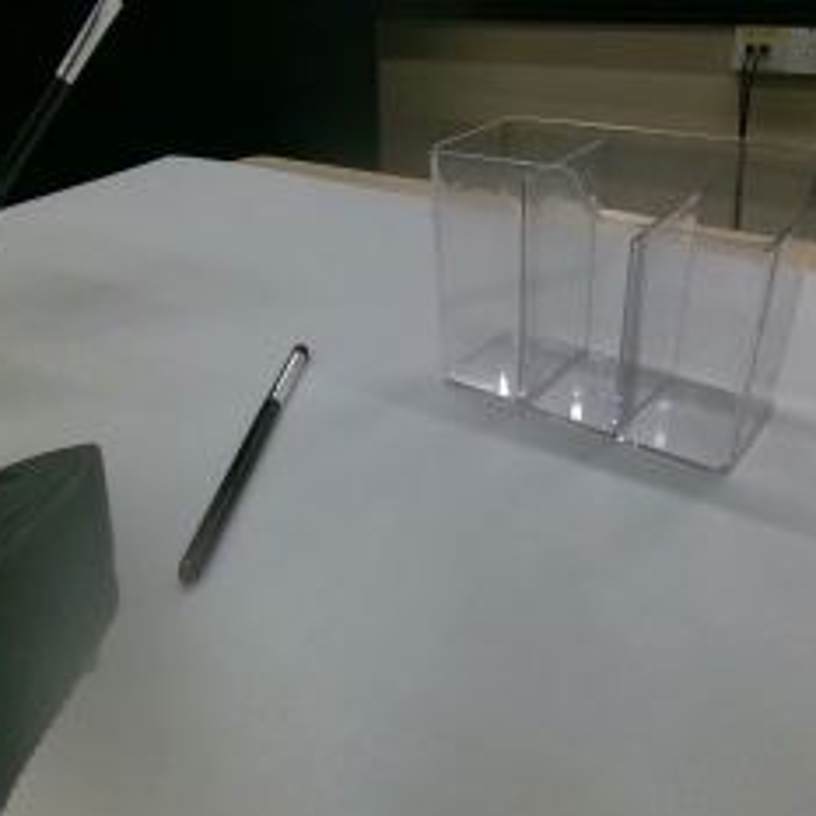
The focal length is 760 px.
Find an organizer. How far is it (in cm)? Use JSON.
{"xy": [621, 232], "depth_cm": 24.9}
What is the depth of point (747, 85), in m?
1.337
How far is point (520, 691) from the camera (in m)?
0.200
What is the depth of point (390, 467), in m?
0.285
